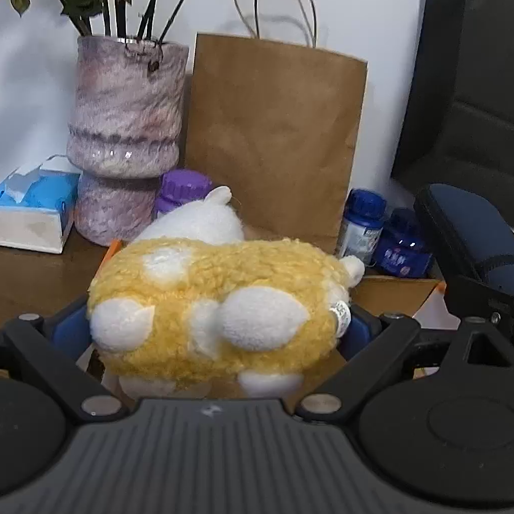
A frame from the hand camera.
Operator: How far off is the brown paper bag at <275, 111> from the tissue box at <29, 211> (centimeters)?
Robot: 28.9 cm
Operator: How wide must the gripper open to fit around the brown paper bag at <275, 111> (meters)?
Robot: 0.198 m
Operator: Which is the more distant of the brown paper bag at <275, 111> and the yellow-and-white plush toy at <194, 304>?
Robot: the brown paper bag
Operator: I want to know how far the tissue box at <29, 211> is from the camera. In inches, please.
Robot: 14.6 in
